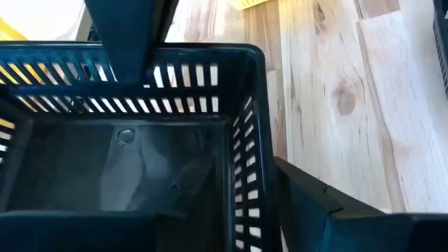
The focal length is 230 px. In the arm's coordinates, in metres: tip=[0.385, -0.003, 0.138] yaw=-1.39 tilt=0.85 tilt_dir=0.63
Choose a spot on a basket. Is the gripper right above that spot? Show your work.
Basket: at (176, 127)
Spot straight below the gripper: (301, 197)
Offset right in the picture ≈ -0.071 m
Offset up in the picture ≈ 0.046 m
Picture right, in the arm's axes = (cos(yaw), sin(yaw)) = (cos(-1.39), sin(-1.39)) = (0.180, -0.984)
Picture up, in the arm's axes = (-sin(yaw), cos(yaw)) = (0.984, 0.180)
Move = offset right × picture right + offset up × picture up = -0.071 × (0.180, -0.984) + 0.046 × (0.984, 0.180) = (0.032, 0.078) m
New position = tip + move = (0.385, -0.003) + (0.032, 0.078) = (0.417, 0.075) m
Distance to move = √(0.032² + 0.078²) = 0.084 m
Lined up (within 0.02 m)? 0.084 ≥ 0.02, so no
